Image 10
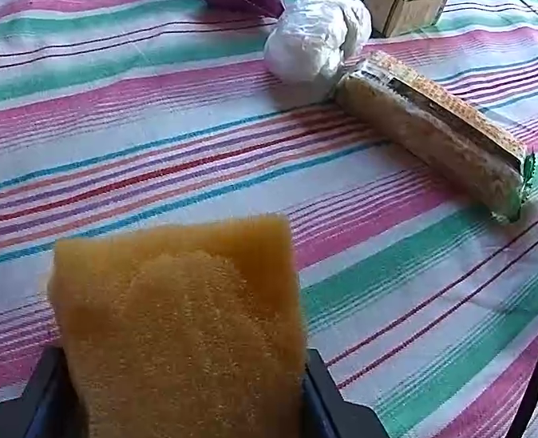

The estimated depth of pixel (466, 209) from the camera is 21.1 cm.
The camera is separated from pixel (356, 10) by 23.7 cm.
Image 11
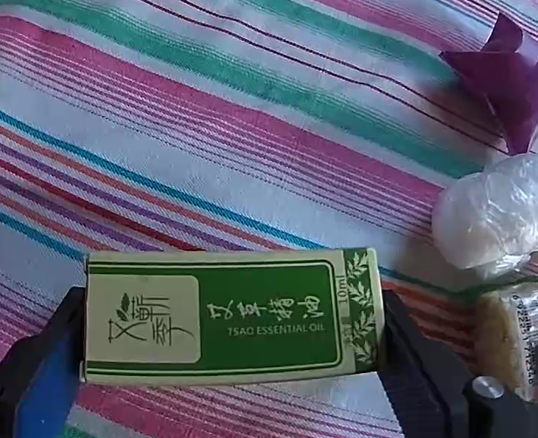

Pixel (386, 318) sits 10.5 cm from the camera.
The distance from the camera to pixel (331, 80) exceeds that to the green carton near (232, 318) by 6.8 cm.
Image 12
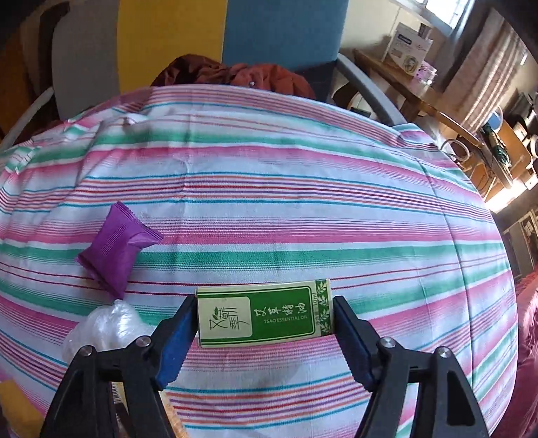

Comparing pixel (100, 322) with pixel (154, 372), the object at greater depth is pixel (100, 322).
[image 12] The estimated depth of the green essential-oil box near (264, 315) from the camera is 9.8 cm.
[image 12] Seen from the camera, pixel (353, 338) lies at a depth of 7.8 cm.
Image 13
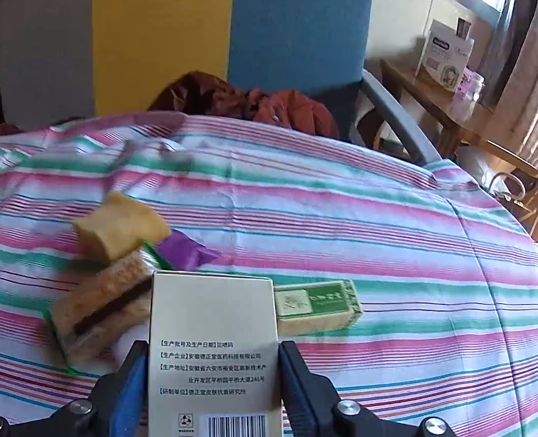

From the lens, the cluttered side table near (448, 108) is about 75.9 cm away.
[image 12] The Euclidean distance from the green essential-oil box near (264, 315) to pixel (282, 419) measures 9.3 cm.
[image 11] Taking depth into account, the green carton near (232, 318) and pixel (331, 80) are 10.6 cm apart.
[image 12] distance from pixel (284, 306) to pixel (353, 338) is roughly 3.8 cm
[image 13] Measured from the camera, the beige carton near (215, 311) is 10.8 cm away.
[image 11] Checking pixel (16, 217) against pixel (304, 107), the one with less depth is pixel (16, 217).
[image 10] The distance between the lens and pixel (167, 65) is 21.8 cm.
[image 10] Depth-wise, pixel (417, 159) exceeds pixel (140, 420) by 13.5 cm.
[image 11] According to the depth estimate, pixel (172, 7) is 16.5 cm from the camera.
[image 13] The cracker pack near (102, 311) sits 18.3 cm from the camera.
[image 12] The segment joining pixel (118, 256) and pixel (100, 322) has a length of 4.9 cm.
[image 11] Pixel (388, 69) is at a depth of 17.7 cm.
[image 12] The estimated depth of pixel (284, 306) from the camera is 10.1 cm.
